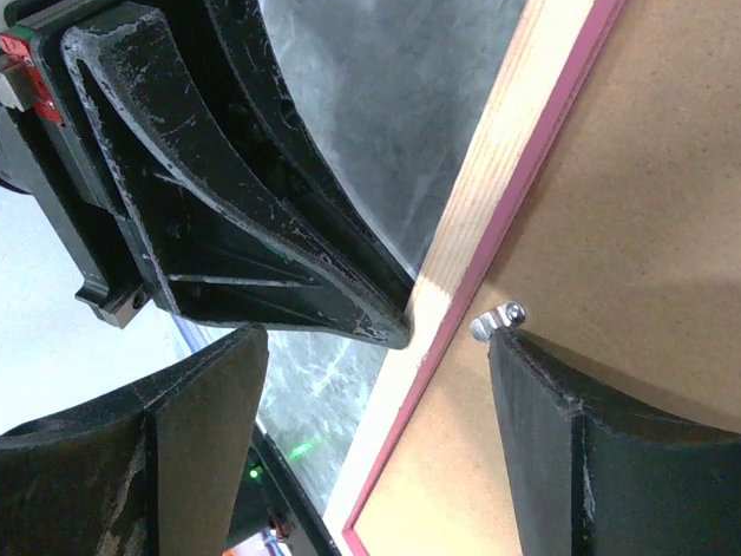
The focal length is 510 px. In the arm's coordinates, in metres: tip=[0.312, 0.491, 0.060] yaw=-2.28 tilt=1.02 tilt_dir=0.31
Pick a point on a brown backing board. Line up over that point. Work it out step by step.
Brown backing board: at (693, 261)
Going straight down, the gripper lands at: (449, 309)
Offset right in the image ≈ 0.066 m
Offset up in the image ≈ 0.037 m
Image right, in the arm's axes = (cos(yaw), sin(yaw)) = (cos(-2.28), sin(-2.28)) = (-0.651, -0.759)
Image up, in the arm's axes = (-sin(yaw), cos(yaw)) = (0.759, -0.651)
Move = offset right × image right + offset up × image up = 0.066 × (-0.651, -0.759) + 0.037 × (0.759, -0.651) = (-0.015, -0.074) m
Target = tip + move = (0.312, 0.491) + (-0.015, -0.074) = (0.297, 0.417) m
Distance to move = √((-0.015)² + (-0.074)²) = 0.076 m
Lined up already (within 0.02 m)? 0.076 ≥ 0.02, so no
